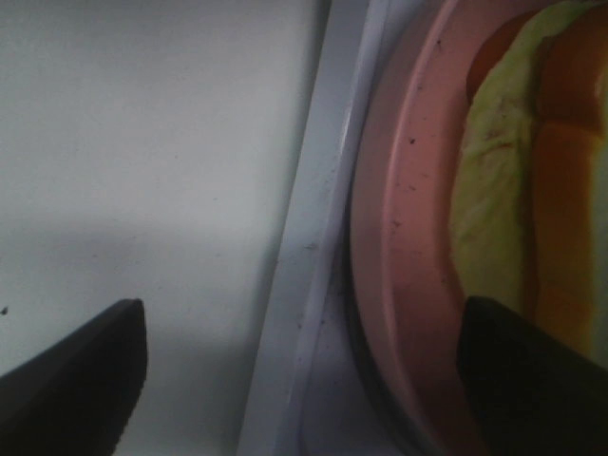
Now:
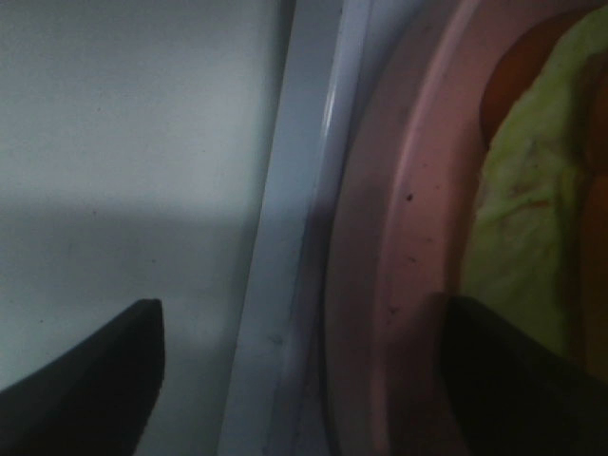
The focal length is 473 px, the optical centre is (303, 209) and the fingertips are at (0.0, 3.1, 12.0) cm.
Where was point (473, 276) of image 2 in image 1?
[459, 202]
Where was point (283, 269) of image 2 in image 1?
[318, 194]
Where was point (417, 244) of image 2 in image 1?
[417, 177]
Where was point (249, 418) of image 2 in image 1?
[289, 308]
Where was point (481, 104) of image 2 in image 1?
[467, 75]
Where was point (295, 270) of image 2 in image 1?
[328, 194]
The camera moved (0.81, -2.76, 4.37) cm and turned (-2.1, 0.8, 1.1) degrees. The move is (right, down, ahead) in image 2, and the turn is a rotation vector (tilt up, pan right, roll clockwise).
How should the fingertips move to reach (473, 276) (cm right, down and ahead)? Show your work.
In image 1: (459, 202)
Lens distortion: small
Without the rotation = (459, 202) rotated by (2.1, -0.8, -1.1) degrees = (452, 182)
Parallax in y = 182 - 276 = -94 px
Pixels from centre = 182 - 209 = -27 px
Depth = (focal length * move down - pixels from centre * move ahead) / parallax = (473 * (-2.76) - (-27) * 4.37) / (-94) = (-1305.48 - (-117.99)) / (-94) = -1187.49 / (-94) = 12.6 cm
Right of the camera = (x - centre x) * depth / focal length = (473 - 303) * 12.6 / 473 = 4.5 cm
Down from the camera = (y - centre y) * depth / focal length = (276 - 209) * 12.6 / 473 = 1.8 cm
From the fingertips = (right, down, depth) - fingertips = (4.5, 1.8, 12.6) - (0.0, 3.1, 12.0) = (4.5, -1.3, 0.6) cm
Would the fingertips close on that exact spot? maybe
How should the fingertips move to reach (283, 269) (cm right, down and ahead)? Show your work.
In image 1: (318, 194)
Lens distortion: small
Without the rotation = (318, 194) rotated by (2.1, -0.8, -1.1) degrees = (311, 176)
Parallax in y = 176 - 269 = -93 px
Pixels from centre = 176 - 209 = -33 px
Depth = (focal length * move down - pixels from centre * move ahead) / parallax = (473 * (-2.76) - (-33) * 4.37) / (-93) = (-1305.48 - (-144.21)) / (-93) = -1161.27 / (-93) = 12.5 cm
Right of the camera = (x - centre x) * depth / focal length = (283 - 303) * 12.5 / 473 = -0.5 cm
Down from the camera = (y - centre y) * depth / focal length = (269 - 209) * 12.5 / 473 = 1.6 cm
From the fingertips = (right, down, depth) - fingertips = (-0.5, 1.6, 12.5) - (0.0, 3.1, 12.0) = (-0.5, -1.5, 0.5) cm
Would the fingertips close on that exact spot? maybe
